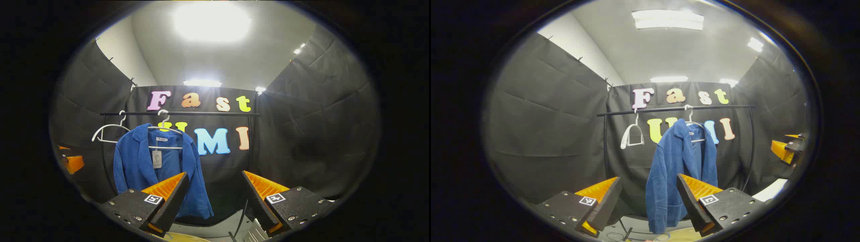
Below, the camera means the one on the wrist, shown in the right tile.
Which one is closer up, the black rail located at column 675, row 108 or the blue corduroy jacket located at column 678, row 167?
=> blue corduroy jacket
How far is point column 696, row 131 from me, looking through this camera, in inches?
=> 20.1
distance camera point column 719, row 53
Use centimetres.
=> 147.5
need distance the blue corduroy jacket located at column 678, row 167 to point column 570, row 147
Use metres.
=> 0.870
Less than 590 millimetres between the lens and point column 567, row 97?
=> no
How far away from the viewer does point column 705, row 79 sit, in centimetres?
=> 260.9
